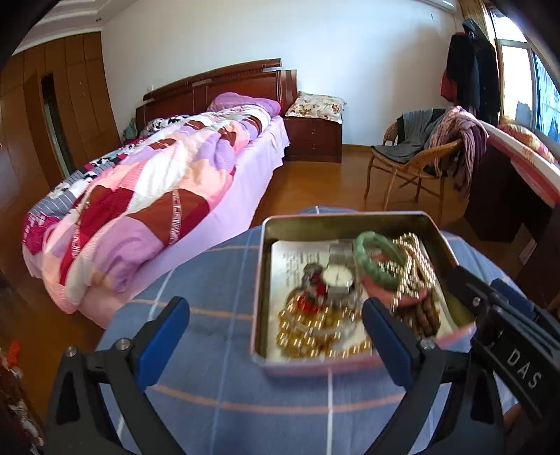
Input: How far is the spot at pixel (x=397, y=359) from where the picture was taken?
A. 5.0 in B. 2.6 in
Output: B
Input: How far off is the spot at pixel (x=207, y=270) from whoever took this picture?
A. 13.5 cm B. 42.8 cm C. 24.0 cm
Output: C
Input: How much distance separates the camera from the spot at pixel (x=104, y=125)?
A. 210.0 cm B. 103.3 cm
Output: A
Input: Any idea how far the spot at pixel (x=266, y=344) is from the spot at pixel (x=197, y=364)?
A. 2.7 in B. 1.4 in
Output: A
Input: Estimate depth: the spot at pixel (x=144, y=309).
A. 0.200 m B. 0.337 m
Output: A
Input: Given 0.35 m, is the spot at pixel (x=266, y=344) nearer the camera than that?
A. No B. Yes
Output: B
